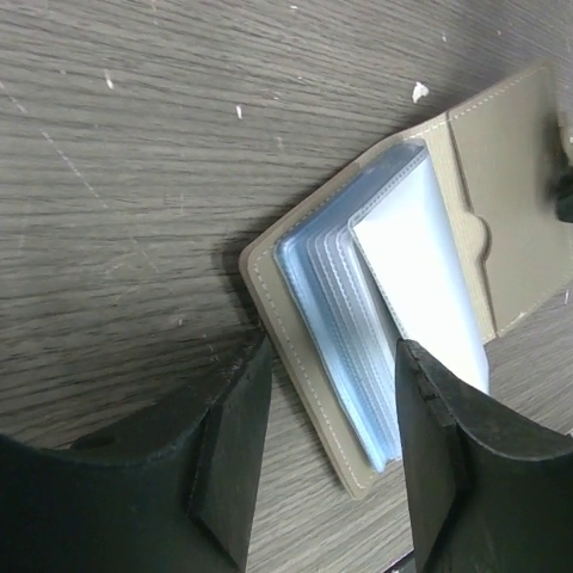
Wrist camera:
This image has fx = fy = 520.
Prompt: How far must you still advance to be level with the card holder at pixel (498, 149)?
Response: 0.088 m

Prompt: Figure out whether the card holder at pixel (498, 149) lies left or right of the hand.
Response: right

